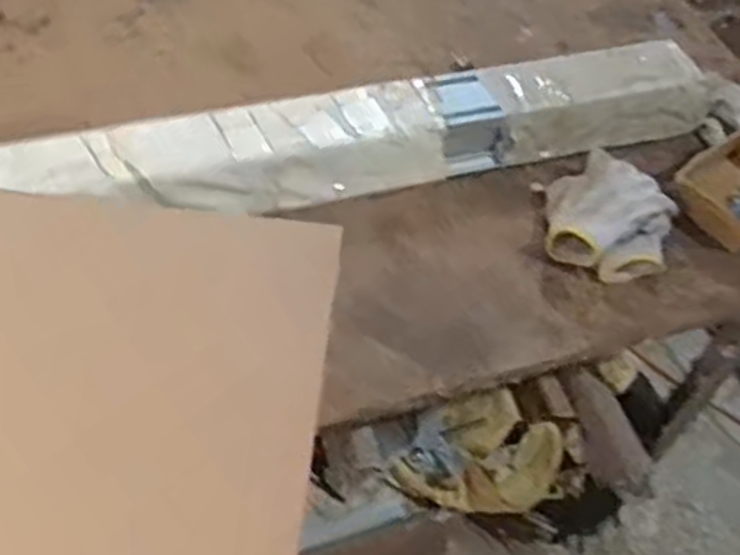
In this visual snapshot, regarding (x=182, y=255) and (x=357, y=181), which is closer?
(x=182, y=255)

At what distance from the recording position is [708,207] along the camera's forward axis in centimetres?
108.6

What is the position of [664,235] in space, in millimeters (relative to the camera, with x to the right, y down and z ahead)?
(324, -49, 1033)

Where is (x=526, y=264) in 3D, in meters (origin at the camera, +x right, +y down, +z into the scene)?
(0.176, -0.017, 1.048)

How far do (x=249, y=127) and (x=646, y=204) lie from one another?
46.1 centimetres

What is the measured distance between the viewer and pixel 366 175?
1047mm

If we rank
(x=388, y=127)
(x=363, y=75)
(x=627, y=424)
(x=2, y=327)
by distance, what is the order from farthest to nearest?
(x=627, y=424), (x=363, y=75), (x=388, y=127), (x=2, y=327)

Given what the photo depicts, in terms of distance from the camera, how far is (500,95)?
108.0cm

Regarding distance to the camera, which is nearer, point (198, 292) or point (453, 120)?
point (198, 292)

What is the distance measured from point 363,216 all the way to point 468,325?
169mm

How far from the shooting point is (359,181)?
105.0 centimetres

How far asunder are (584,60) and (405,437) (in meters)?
0.573

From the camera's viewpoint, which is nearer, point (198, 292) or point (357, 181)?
point (198, 292)

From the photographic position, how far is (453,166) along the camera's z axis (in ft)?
3.629

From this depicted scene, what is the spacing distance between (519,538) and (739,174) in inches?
33.79

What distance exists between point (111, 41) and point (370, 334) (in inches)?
22.43

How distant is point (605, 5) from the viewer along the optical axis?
1363 millimetres

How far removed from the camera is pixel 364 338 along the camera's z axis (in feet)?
3.043

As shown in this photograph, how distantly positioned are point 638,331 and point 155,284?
0.523 m

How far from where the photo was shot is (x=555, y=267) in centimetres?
104.1

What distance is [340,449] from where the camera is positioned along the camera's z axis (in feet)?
3.907

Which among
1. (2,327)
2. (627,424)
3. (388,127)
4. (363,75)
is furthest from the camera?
(627,424)

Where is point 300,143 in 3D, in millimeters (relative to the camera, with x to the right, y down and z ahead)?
(-78, -150, 995)
